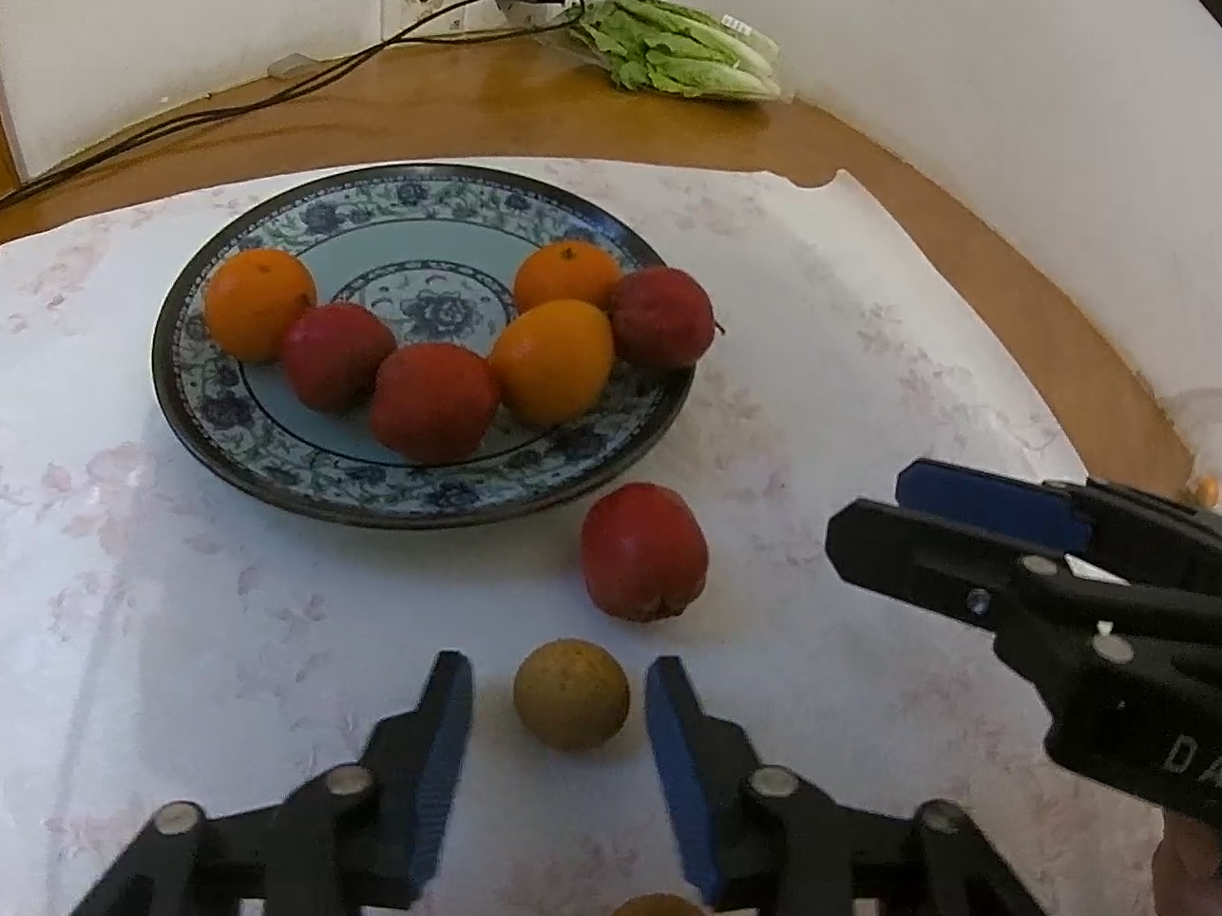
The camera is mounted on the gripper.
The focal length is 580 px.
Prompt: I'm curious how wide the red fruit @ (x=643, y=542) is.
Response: ~3 cm

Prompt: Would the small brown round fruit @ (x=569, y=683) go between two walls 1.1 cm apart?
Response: No

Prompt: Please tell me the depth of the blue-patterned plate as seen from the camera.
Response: ~20 cm

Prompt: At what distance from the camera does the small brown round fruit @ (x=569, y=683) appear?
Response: ~12 cm

